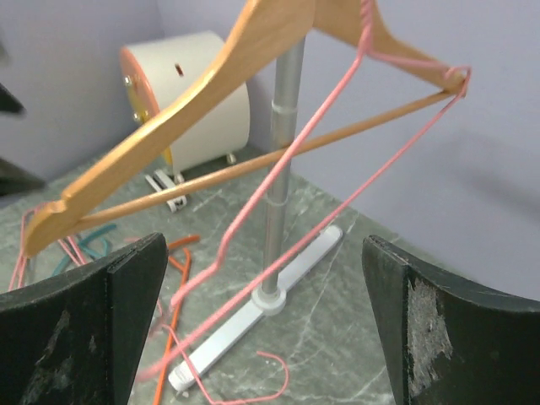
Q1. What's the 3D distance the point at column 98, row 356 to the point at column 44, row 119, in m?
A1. 0.720m

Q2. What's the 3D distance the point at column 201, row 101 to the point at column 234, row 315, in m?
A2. 0.389m

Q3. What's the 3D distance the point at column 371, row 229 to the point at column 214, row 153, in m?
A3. 0.348m

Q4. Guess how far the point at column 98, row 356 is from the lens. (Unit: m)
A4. 0.093m

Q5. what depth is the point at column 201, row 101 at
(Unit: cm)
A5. 21.5cm

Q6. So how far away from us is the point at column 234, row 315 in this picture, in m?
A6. 0.517m

